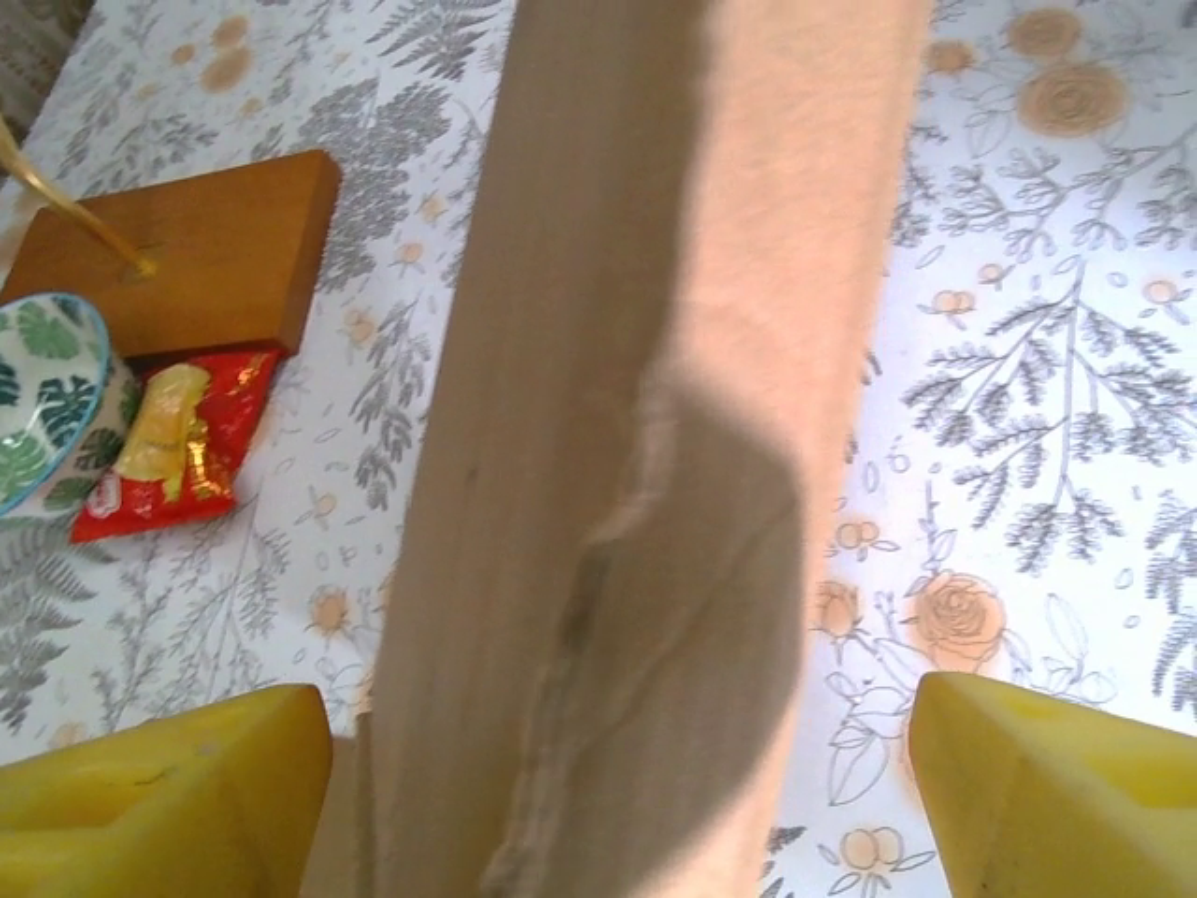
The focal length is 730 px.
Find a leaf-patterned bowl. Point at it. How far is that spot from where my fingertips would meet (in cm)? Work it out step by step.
Where the fingertips would meet: pixel (618, 716), depth ≈ 9.4 cm
Leaf-patterned bowl: pixel (68, 393), depth ≈ 38.0 cm
Ahead = object depth - fingertip depth = 38.0 - 9.4 = 28.6 cm
Right of the fingertips ≈ -28.4 cm
Down from the fingertips ≈ -6.4 cm
Straight-line distance = √(ahead² + right² + down²) = √(28.6² + (-28.4)² + (-6.4)²) = 40.8 cm
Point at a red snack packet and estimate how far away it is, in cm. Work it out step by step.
Location: (173, 476)
Opposite edges: (133, 425), (235, 476)
Size in the image = √((235 - 133)² + (476 - 425)²) = 114 px
Real size ≈ 5.4 cm
Depth = focal length · real size / size in the image = 730 · 5.4 / 114 = 34.6 cm
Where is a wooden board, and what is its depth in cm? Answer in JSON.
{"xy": [234, 238], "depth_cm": 38.5}
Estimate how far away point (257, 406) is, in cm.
34.8
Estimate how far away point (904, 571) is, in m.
0.245
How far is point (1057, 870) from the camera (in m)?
0.065
